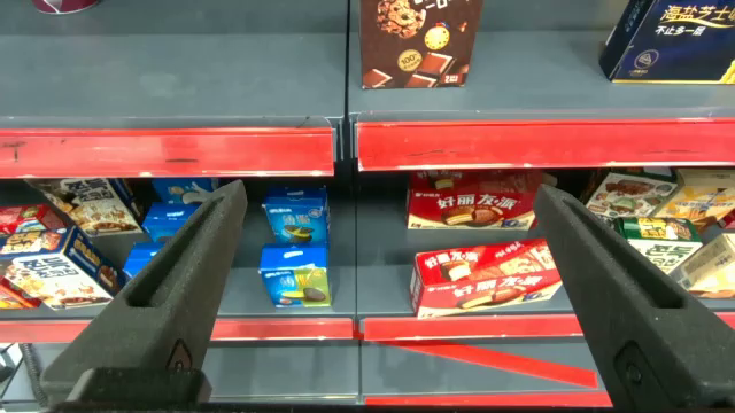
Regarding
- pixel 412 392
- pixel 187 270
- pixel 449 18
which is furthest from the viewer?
pixel 412 392

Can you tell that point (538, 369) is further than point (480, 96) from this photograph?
Yes

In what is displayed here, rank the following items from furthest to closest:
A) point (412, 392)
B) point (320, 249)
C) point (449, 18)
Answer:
point (412, 392)
point (320, 249)
point (449, 18)

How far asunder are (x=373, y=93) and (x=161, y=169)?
17.7 cm

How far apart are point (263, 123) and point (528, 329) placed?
50.9 centimetres

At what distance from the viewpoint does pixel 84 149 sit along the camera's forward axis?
0.956 feet

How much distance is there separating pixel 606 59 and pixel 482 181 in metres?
0.299

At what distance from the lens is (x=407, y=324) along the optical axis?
0.574 meters

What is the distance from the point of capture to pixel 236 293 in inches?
23.14

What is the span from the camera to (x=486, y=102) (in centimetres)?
29.1

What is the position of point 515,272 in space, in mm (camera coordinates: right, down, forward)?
(200, 90, 506)

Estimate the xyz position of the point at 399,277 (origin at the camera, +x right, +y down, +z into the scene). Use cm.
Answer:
(5.3, 11.5, 61.0)

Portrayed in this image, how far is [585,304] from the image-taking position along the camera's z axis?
0.315 ft

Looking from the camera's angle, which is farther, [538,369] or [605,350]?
[538,369]

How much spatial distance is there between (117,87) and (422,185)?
421mm

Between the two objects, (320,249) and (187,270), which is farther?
(320,249)

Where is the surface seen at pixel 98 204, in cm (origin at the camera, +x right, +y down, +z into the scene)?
(-43.0, -0.2, 60.0)

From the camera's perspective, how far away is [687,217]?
0.604 meters

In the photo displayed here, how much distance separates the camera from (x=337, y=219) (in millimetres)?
678

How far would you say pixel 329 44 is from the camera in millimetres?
356

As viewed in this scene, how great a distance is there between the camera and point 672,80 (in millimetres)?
300

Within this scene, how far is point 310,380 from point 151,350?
831 millimetres
